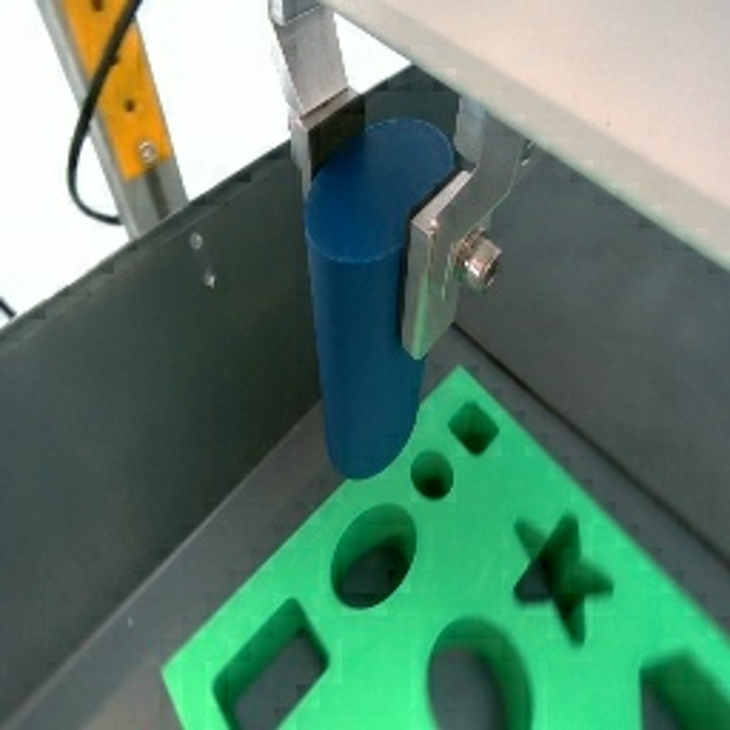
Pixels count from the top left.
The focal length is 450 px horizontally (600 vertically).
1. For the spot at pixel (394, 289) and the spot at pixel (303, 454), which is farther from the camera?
The spot at pixel (303, 454) is deeper.
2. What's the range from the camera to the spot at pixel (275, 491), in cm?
32.5cm from the camera.
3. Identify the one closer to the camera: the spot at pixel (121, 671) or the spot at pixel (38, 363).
That would be the spot at pixel (38, 363).
